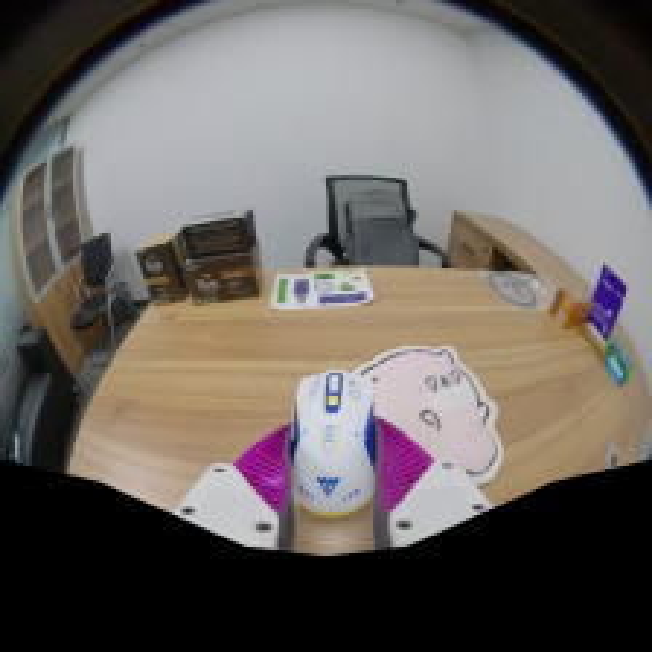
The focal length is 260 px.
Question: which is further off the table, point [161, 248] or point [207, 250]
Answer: point [161, 248]

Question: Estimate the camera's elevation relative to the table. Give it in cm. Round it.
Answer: 28 cm

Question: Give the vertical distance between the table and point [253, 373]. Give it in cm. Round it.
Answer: 0 cm

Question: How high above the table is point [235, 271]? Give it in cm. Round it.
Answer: 7 cm

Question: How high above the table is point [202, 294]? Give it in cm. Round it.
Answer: 3 cm

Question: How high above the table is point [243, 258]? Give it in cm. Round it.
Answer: 9 cm

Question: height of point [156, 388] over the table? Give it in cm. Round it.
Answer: 0 cm

